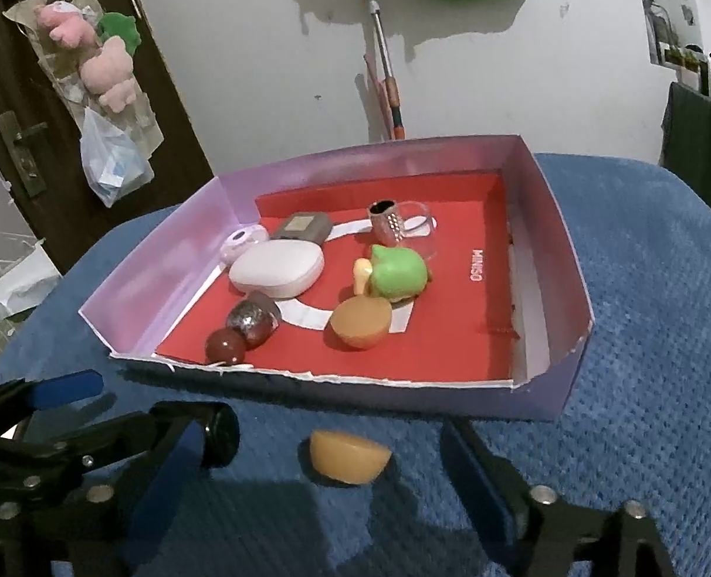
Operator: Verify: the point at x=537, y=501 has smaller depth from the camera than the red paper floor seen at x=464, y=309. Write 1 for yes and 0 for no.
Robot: 1
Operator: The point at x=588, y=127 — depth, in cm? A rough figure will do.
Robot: 98 cm.
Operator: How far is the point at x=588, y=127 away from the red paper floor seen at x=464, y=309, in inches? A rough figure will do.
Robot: 48 in.
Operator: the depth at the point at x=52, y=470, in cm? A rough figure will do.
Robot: 8 cm.
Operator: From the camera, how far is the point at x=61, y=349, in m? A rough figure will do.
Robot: 0.31 m.
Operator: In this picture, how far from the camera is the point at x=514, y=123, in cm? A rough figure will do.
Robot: 105 cm.
